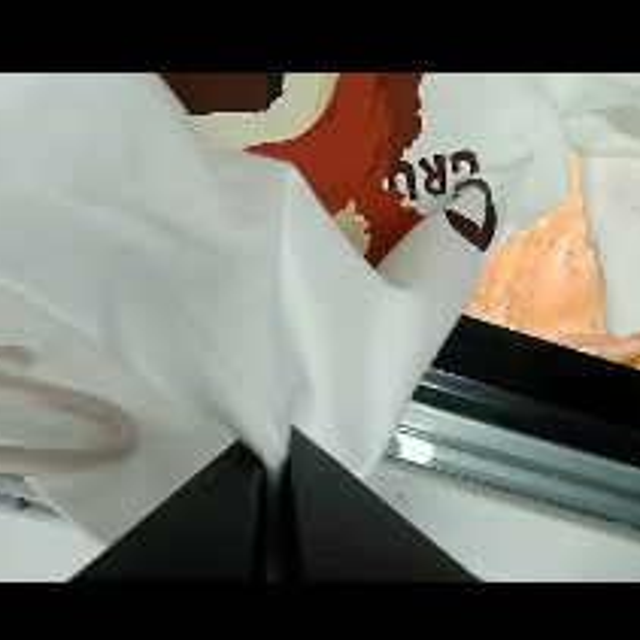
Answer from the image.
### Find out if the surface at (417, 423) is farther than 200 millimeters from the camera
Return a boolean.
true

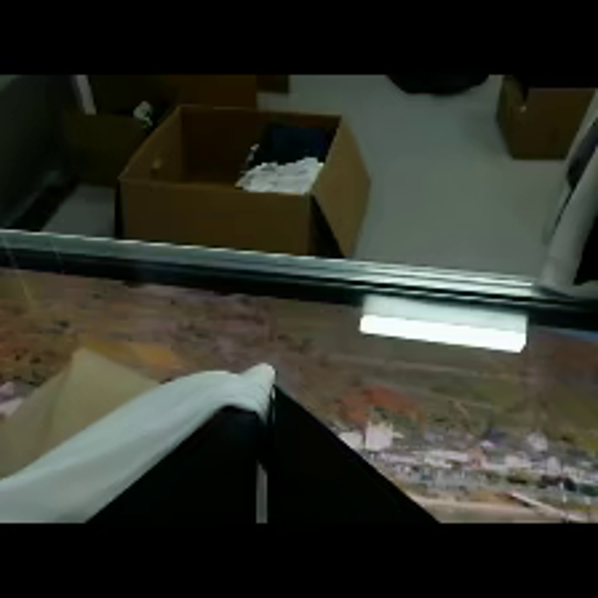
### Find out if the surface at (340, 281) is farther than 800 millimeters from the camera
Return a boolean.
true

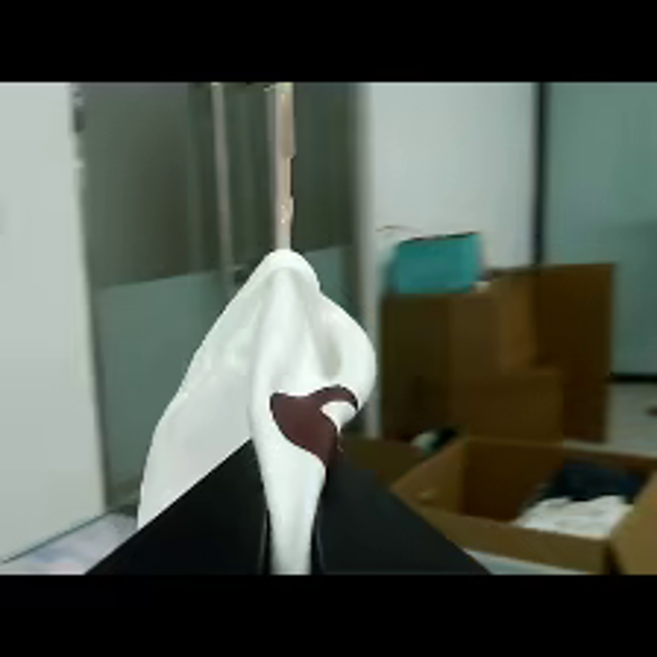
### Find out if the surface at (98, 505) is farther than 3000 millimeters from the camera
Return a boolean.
false

